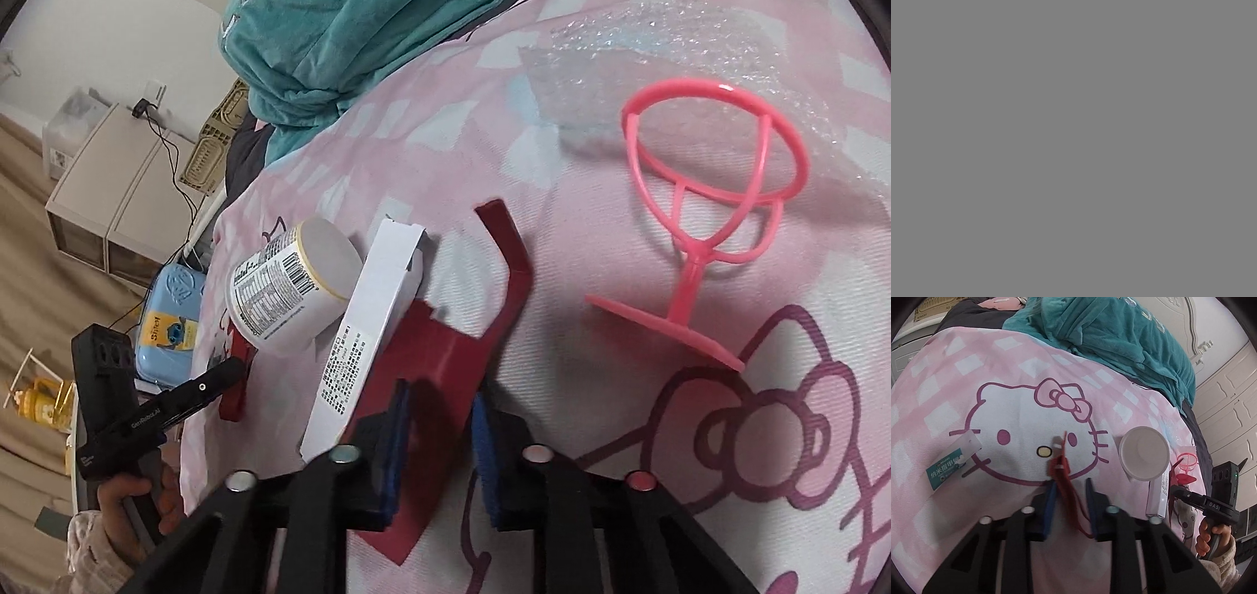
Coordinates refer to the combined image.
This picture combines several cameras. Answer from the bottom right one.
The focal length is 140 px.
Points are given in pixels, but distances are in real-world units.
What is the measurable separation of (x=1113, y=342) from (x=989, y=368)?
252mm

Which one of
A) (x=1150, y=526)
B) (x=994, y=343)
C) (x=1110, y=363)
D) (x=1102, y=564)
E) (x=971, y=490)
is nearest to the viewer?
(x=1150, y=526)

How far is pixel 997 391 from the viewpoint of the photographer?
13.0 cm

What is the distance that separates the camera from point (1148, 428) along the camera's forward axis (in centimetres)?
15.0

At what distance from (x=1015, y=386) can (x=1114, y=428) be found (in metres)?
0.14

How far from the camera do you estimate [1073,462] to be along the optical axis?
14.0 centimetres

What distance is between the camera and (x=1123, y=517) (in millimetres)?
71

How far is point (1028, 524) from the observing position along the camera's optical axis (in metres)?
0.07

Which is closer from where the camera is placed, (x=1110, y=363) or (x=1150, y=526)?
(x=1150, y=526)

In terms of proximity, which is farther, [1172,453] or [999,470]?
[1172,453]

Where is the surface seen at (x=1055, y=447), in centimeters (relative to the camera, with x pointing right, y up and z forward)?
(-1.7, 0.2, 13.7)

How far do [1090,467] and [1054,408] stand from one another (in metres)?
0.08

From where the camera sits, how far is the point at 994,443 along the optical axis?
0.357ft

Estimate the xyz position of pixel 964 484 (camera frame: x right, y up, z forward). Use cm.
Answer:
(-8.5, -2.7, 8.4)

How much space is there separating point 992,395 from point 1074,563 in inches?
7.32

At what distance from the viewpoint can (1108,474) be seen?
0.16 meters

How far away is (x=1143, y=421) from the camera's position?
9.44 inches

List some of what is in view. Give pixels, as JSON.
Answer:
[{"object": "pink bedspread", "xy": [948, 388]}]
